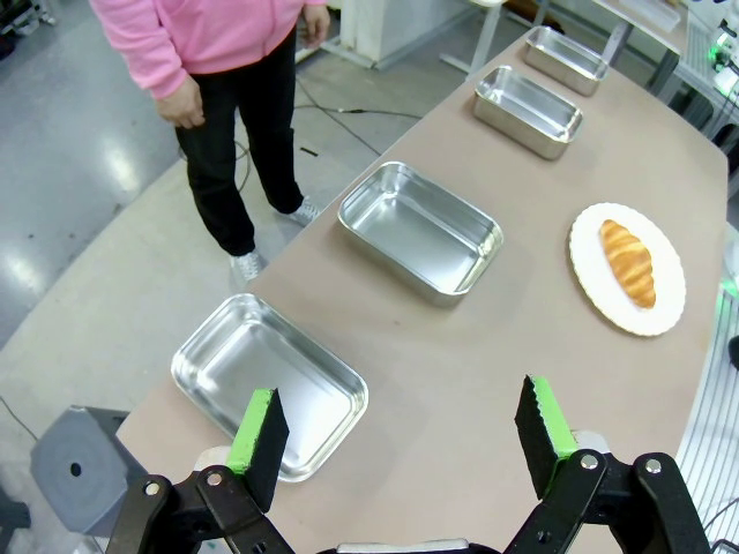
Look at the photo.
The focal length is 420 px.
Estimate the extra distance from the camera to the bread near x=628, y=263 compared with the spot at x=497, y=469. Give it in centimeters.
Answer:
9.4 cm
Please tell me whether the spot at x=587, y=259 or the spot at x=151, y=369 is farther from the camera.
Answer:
The spot at x=151, y=369
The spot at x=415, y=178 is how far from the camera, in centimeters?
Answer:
52.9 cm
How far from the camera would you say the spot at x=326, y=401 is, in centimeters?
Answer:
44.1 cm
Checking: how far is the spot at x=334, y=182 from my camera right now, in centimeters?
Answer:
172.3 cm
